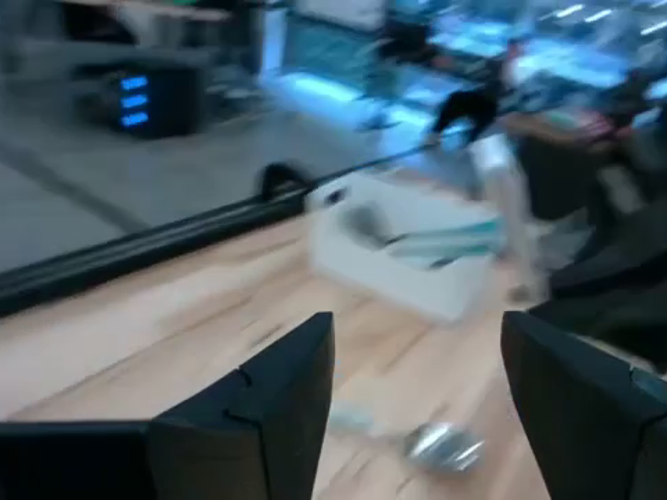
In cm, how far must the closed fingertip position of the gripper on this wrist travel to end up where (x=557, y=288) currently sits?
13.3

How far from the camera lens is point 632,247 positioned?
8.06 inches

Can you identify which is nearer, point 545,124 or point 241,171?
point 545,124

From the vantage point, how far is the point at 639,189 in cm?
23.4

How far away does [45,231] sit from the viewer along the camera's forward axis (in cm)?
201.8

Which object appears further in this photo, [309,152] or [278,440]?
[309,152]

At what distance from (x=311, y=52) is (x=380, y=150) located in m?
1.504

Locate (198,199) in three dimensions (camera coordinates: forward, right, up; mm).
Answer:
(2549, -732, 277)

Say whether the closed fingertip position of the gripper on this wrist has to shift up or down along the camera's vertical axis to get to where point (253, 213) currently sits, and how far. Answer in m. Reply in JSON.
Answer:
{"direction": "up", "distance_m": 0.065}

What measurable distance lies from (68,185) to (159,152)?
73.2 centimetres

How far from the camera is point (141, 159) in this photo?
291.6 cm

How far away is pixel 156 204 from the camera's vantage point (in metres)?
2.401

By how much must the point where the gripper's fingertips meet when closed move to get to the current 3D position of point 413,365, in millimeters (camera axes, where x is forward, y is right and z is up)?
(274, 48, -80)

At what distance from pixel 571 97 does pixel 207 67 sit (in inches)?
115.27

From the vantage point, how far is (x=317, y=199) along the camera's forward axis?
475mm

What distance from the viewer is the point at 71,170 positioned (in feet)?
8.518

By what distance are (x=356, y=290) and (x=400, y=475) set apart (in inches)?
8.35

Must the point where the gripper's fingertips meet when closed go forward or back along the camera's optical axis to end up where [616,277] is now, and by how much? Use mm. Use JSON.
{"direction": "forward", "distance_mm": 95}

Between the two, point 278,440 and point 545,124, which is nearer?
point 278,440

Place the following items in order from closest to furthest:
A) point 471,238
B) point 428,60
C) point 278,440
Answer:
point 278,440 → point 471,238 → point 428,60

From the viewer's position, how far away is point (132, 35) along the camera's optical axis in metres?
3.197

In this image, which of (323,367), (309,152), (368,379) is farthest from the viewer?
(309,152)

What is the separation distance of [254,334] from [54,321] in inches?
5.93

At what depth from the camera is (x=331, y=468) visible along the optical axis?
285 mm

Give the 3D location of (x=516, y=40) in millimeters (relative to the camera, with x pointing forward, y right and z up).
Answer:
(3822, 1610, 1844)

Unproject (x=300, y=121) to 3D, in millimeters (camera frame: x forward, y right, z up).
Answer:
(4364, -300, 1227)

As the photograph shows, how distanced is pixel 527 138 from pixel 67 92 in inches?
115.31
